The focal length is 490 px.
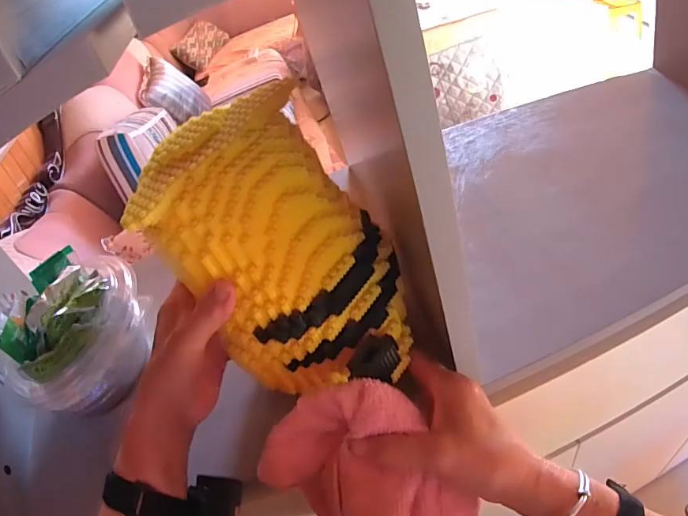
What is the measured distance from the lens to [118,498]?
276 millimetres

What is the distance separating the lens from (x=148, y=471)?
0.952 feet

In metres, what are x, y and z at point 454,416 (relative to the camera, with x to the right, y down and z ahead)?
(0.066, 0.096, 0.277)

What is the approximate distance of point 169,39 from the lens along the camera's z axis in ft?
10.646

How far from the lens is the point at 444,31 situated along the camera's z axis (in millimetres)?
1879

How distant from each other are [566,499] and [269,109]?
0.314 metres

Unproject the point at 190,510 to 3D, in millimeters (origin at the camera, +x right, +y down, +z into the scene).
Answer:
(-116, 179, 305)

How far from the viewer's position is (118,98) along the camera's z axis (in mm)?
1908

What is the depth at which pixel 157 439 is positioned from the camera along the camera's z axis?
297 millimetres

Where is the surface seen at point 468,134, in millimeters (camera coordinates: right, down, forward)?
(153, -156, 582)

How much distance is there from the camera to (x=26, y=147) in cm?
148.7

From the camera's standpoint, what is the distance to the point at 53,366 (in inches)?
14.79

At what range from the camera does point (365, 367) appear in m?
0.303
